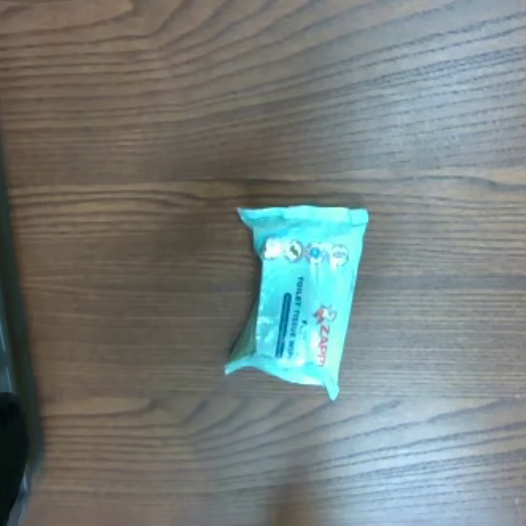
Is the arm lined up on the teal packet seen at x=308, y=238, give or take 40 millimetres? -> Nope
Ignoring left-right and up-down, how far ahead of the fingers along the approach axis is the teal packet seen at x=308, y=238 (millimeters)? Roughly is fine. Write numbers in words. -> Two hundred thirty-eight millimetres
